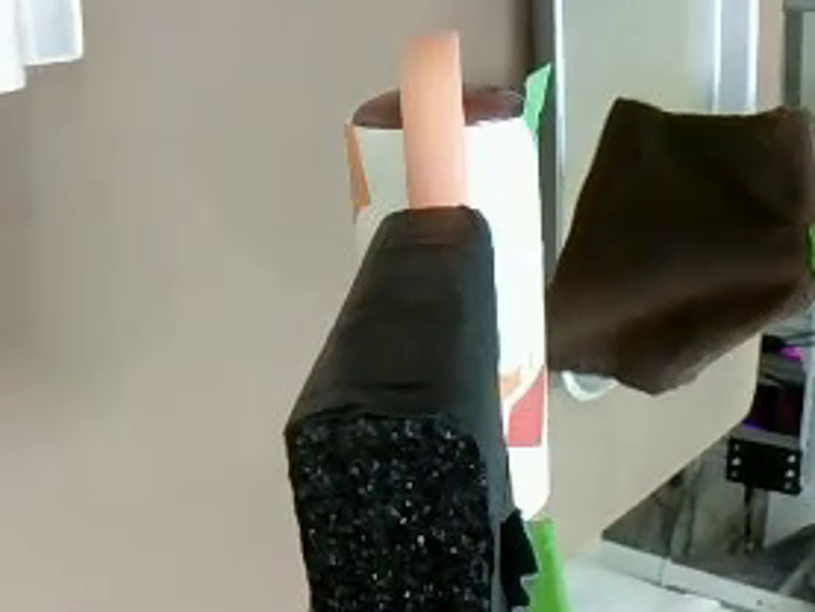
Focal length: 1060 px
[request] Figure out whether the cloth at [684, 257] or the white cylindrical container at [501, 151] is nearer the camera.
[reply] The white cylindrical container.
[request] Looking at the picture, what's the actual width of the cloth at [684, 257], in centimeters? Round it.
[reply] 11 cm.
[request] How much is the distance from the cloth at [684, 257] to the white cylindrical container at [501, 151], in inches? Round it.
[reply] 11 in.
